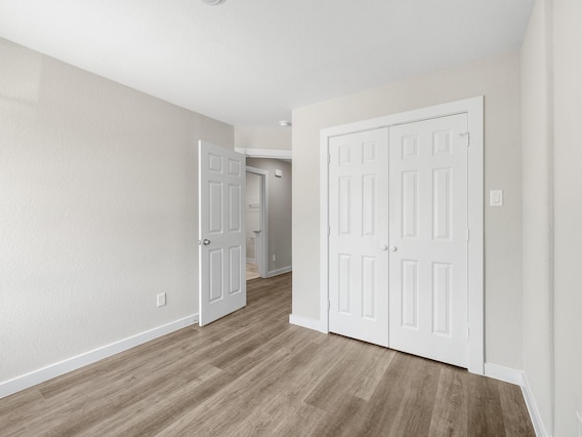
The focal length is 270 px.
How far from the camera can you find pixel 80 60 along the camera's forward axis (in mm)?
2125

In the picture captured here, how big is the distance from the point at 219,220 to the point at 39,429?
2115mm

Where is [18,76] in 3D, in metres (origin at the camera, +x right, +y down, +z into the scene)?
(-1.92, -1.00, 1.94)

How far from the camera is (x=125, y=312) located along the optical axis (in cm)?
255

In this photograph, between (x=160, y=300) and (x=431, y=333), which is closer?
(x=431, y=333)

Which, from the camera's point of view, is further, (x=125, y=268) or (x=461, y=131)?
(x=125, y=268)

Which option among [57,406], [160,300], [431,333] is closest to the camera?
[57,406]

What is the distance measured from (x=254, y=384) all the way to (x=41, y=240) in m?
1.90

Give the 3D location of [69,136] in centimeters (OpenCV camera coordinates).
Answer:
(-177, -65, 220)

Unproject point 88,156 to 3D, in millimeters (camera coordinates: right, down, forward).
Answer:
(-1702, -522, 2312)

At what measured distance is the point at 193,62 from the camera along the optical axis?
212cm

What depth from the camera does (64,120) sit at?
2.17 meters

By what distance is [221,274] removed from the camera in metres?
3.23

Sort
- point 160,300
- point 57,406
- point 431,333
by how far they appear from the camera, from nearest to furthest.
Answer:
point 57,406, point 431,333, point 160,300

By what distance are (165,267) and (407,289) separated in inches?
95.1

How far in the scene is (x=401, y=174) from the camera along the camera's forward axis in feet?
7.69

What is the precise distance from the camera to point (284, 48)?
6.33 ft

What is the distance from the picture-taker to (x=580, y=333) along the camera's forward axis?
987 millimetres

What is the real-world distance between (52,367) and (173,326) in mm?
1001

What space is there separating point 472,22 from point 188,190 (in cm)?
287

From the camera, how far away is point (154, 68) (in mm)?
2224

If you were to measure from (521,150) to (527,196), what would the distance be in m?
0.37

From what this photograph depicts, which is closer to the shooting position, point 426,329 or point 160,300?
point 426,329
